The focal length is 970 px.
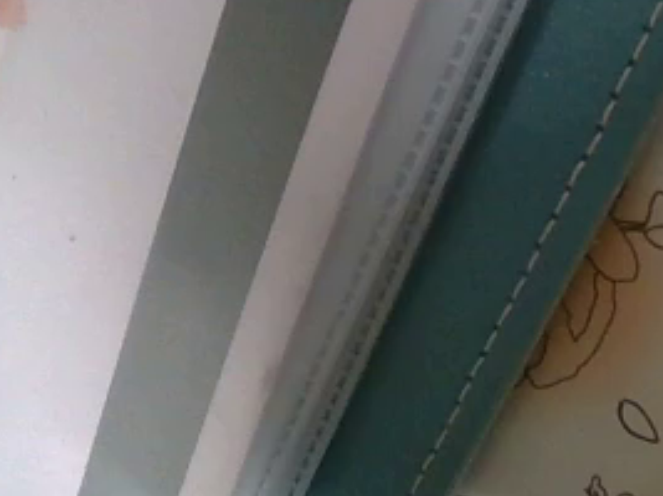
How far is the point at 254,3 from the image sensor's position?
0.088 m

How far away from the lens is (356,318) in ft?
0.305

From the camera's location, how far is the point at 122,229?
10.2cm

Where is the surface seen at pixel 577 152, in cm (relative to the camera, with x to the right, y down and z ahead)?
(2.1, -0.8, 8.3)

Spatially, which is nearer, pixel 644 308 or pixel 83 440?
pixel 644 308

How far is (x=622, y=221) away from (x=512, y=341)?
1.5 cm

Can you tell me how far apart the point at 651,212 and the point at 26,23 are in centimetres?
6.7

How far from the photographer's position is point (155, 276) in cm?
10.1

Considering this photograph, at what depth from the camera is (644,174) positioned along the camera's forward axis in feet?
0.275

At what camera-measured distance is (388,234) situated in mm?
89

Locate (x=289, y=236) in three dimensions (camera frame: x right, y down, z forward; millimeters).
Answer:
(-4, -1, 92)

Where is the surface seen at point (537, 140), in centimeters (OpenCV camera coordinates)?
(1.8, -1.0, 8.4)

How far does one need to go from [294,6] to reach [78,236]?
0.121 ft

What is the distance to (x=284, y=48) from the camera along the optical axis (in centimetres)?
8.7

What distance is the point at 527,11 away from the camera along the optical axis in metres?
0.081

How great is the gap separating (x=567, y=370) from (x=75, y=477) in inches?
2.30

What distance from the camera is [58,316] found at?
11.0cm

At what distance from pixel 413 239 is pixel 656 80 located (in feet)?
0.085

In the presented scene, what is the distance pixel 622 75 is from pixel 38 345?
7.1cm
